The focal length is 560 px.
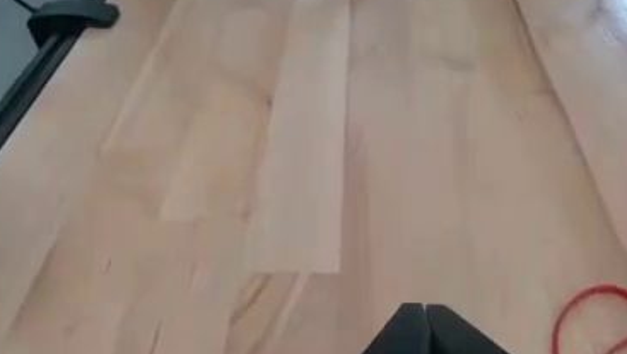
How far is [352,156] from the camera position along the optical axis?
317 mm

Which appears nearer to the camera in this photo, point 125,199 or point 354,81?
point 125,199

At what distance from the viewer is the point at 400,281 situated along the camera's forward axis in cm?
24.7

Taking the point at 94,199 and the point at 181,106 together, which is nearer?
the point at 94,199

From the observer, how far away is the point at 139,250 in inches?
10.75

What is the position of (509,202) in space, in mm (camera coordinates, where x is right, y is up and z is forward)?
(103, -13, 281)

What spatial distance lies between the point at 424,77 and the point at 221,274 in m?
0.200

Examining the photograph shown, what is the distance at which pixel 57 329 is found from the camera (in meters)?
0.242

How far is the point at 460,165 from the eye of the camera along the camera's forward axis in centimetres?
30.6

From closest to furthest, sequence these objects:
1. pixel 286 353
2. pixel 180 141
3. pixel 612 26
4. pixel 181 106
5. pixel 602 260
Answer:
pixel 286 353
pixel 602 260
pixel 180 141
pixel 181 106
pixel 612 26

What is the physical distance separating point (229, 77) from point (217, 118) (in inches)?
1.79

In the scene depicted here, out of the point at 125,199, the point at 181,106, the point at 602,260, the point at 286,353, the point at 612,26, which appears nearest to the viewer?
the point at 286,353

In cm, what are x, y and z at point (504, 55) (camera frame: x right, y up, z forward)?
(13.8, 8.7, 39.4)

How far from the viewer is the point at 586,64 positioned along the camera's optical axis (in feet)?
1.253

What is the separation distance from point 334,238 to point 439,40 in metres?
0.213

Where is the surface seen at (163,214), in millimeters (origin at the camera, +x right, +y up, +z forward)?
(-75, -20, 291)

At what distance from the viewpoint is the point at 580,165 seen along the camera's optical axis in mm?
301

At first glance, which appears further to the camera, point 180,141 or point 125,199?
point 180,141

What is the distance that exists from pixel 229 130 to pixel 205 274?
110 millimetres

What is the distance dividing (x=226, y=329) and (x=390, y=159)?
134mm

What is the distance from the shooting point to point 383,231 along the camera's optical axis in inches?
10.68

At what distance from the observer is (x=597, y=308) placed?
0.747 feet

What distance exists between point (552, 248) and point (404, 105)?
0.138 meters
